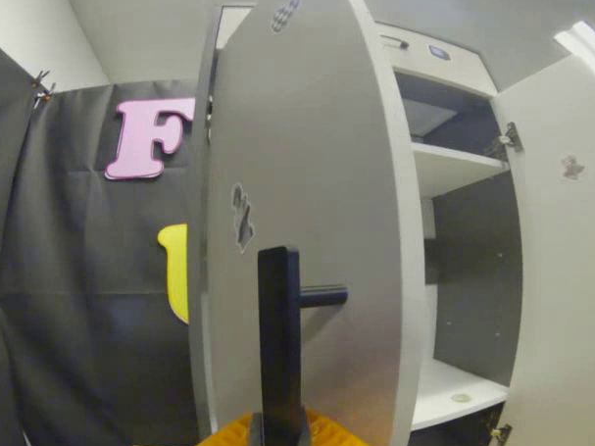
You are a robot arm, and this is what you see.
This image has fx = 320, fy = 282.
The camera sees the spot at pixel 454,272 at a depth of 59 cm.
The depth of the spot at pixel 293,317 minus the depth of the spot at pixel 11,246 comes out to -47 cm.
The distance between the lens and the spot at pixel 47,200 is 67 cm.
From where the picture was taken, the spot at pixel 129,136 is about 81 cm away.
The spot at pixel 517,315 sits 41 cm from the camera.
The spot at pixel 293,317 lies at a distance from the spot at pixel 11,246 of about 90 cm.
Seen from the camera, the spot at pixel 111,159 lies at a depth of 78 cm.
